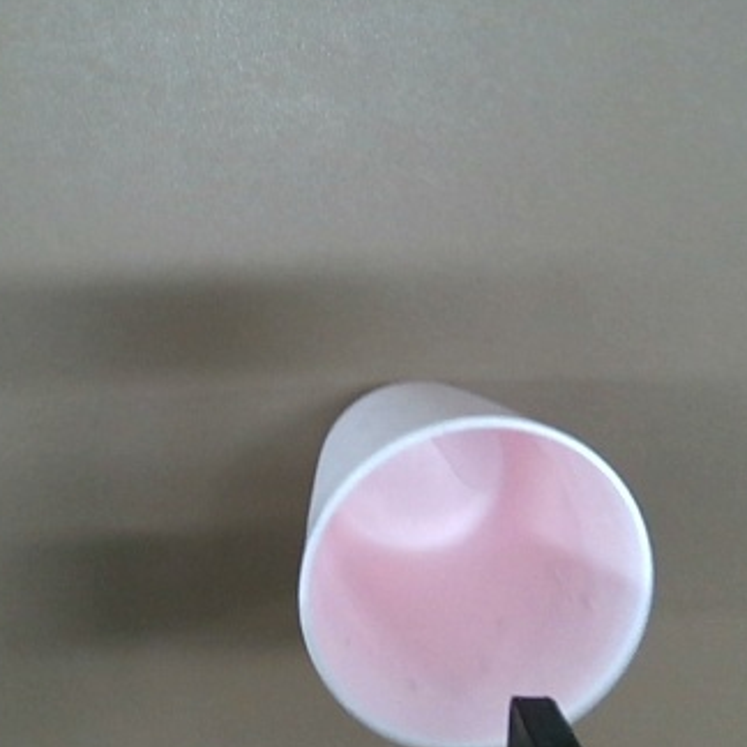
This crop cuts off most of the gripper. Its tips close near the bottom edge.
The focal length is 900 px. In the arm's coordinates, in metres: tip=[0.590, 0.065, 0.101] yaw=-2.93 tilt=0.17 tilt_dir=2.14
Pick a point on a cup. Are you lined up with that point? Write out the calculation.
Cup: at (478, 552)
Spot straight below the gripper: (249, 503)
Offset right in the picture ~ 0.064 m
Offset up in the picture ~ -0.010 m
Picture right, in the arm's axes = (cos(yaw), sin(yaw)) = (cos(-2.93), sin(-2.93)) = (-0.978, -0.210)
Picture up, in the arm's axes = (-sin(yaw), cos(yaw)) = (0.210, -0.978)
Move = offset right * picture right + offset up * picture up = 0.064 * (-0.978, -0.210) + (-0.010) * (0.210, -0.978) = (-0.065, -0.004) m
Goal = tip + move = (0.590, 0.065) + (-0.065, -0.004) = (0.525, 0.061) m
Length of the move = sqrt((-0.065)**2 + (-0.004)**2) = 0.065 m
Lined up (within 0.02 m)? 0.065 >= 0.02, so no
